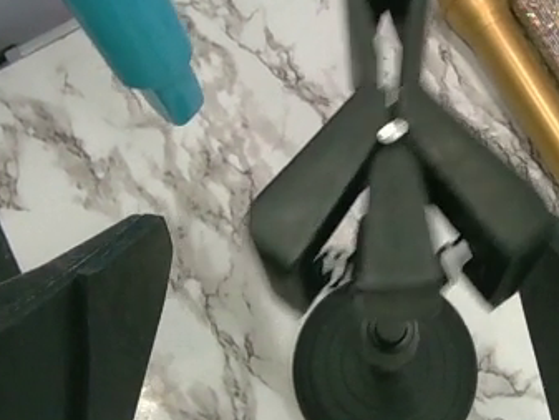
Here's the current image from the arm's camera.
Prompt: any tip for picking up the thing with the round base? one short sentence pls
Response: Grip it by a rigid part and keep it upright, since its upper arms look hinged and may move.

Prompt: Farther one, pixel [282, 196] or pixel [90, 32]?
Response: pixel [90, 32]

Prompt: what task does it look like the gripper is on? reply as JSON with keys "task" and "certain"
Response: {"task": "possibly approaching or lining up with the black stand between the jaws", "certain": false}

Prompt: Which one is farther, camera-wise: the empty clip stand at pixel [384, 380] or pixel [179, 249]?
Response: pixel [179, 249]

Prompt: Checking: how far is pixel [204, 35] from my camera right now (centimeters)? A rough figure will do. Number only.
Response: 50

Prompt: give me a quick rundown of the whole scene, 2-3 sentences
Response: A black hinged stand with a round base is on a white marble-patterned surface with grey-brown veins, with dark gripper jaws at the left and right edges. A teal object with a narrower tip pokes in at the upper left, and a gold tube-like object runs along the upper right beside something glittery. The stand's upper part looks a bit blurry.

